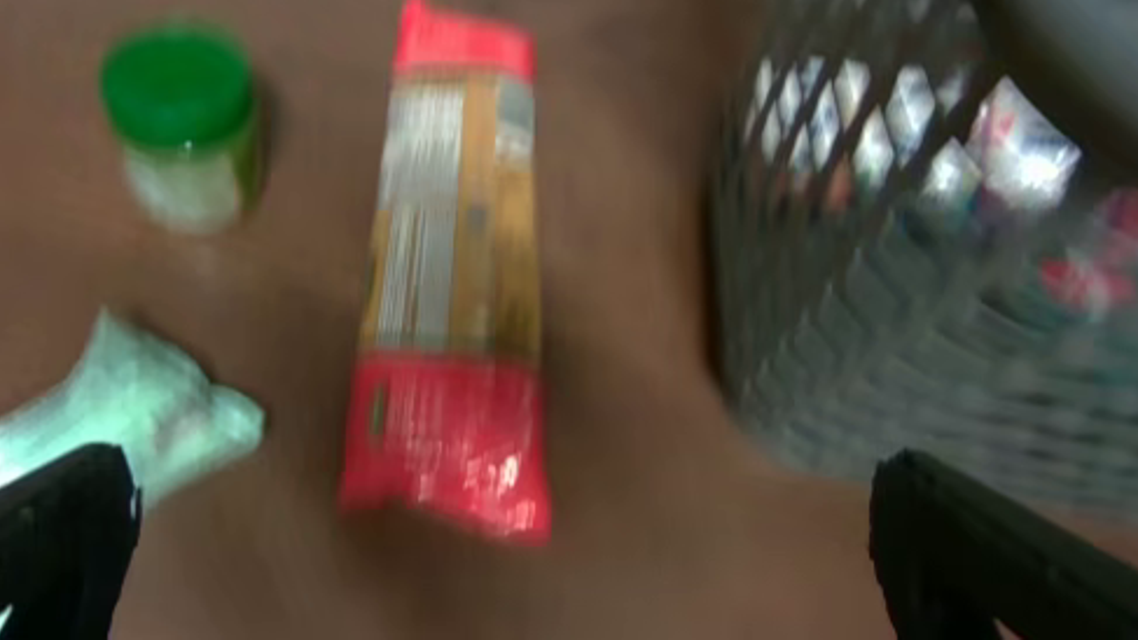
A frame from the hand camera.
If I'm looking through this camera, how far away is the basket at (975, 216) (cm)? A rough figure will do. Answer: About 20 centimeters from the camera.
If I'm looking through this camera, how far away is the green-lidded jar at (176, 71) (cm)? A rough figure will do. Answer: About 35 centimeters from the camera.
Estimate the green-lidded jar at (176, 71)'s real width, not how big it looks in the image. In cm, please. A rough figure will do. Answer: That'd be about 6 centimeters.
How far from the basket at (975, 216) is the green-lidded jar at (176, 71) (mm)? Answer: approx 320 millimeters
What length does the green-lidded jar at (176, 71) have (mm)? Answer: I make the green-lidded jar at (176, 71) about 103 millimeters.
